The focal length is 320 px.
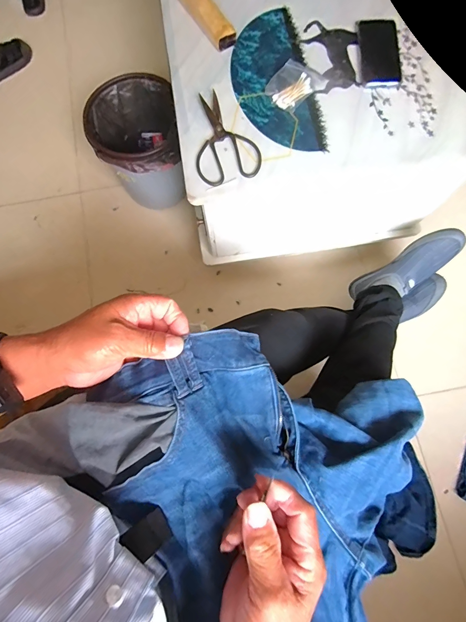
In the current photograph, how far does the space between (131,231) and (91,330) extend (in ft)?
2.576

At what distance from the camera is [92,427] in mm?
308

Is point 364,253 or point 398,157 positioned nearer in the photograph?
point 398,157

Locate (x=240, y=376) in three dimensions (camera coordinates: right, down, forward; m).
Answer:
(0.008, 0.070, 0.346)

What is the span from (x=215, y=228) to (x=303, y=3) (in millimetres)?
512

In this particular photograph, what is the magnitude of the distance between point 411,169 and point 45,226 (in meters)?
0.991

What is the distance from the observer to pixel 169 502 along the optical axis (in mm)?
342

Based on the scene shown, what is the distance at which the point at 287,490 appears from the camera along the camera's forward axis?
29.5 cm

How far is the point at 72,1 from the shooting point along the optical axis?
3.999 feet

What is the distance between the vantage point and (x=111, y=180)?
3.575ft

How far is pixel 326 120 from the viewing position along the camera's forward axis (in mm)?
611

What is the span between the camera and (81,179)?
3.542 feet

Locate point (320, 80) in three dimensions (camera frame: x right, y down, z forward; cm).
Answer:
(17.1, -45.4, 63.3)

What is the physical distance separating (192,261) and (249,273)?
0.568 ft

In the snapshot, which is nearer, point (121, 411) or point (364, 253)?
point (121, 411)

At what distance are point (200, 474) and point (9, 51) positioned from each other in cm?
155.7

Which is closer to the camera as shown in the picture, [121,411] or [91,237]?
[121,411]

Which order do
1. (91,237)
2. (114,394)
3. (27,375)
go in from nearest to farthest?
(27,375), (114,394), (91,237)

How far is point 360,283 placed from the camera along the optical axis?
821 mm

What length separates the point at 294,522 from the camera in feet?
0.919

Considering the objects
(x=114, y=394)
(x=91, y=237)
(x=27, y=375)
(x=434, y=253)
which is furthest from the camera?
(x=91, y=237)

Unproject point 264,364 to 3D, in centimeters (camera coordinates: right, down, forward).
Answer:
(3.6, 6.1, 36.8)

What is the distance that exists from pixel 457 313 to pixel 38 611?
4.176 ft
